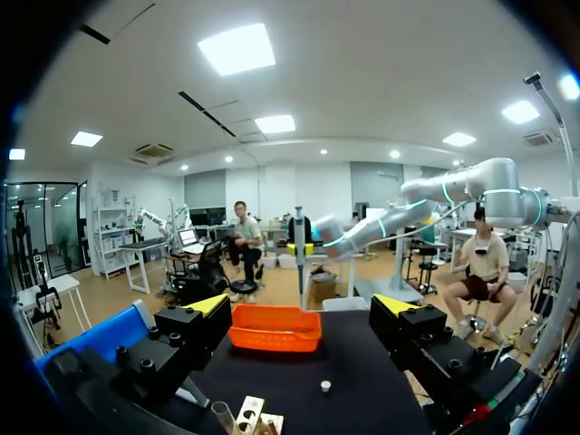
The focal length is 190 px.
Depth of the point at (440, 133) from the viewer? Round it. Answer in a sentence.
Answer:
The point at (440, 133) sits about 9 feet away.
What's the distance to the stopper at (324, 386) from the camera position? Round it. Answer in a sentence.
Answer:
That's 1 foot.
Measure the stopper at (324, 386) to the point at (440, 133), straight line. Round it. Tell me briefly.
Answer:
Around 14 feet, point to point.
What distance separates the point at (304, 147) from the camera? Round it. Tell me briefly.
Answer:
Close to 13 feet.
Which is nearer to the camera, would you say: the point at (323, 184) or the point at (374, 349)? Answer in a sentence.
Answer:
The nearer one is the point at (374, 349).
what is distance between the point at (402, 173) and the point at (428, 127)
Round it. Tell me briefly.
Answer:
About 9 feet apart.
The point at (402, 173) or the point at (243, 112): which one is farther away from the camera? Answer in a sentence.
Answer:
I think the point at (402, 173).
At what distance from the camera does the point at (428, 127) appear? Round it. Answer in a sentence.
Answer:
It's 8 feet away.
